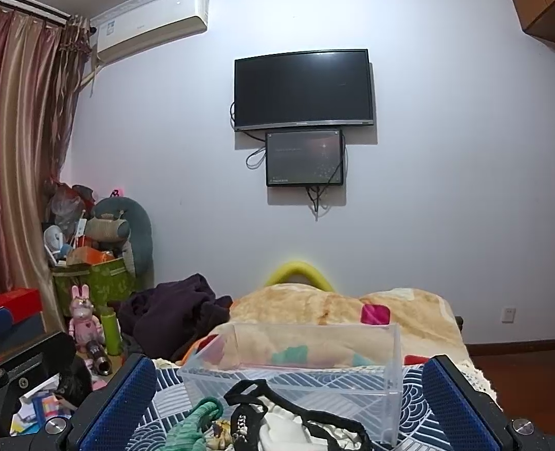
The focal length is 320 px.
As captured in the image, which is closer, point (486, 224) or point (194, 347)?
point (194, 347)

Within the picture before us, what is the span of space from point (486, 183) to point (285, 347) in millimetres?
1527

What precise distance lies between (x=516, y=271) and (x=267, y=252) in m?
1.44

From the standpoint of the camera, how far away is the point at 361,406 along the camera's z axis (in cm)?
25.7

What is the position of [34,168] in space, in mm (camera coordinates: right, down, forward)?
(-1568, -435, 1602)

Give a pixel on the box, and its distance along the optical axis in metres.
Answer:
(297, 372), 0.424 metres

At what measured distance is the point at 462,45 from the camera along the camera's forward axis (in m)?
1.38

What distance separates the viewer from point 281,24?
159.6 cm

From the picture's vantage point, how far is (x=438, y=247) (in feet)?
4.97

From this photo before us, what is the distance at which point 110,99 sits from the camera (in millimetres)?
1873

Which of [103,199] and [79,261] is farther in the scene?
[103,199]

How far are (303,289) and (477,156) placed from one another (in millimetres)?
1224

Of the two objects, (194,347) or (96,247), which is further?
(96,247)

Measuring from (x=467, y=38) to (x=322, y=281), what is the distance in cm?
167.1

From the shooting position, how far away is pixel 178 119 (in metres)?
1.77

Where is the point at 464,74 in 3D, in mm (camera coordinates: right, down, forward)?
(1007, -878, 1394)

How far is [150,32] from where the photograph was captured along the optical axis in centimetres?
164.7

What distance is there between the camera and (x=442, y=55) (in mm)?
1412
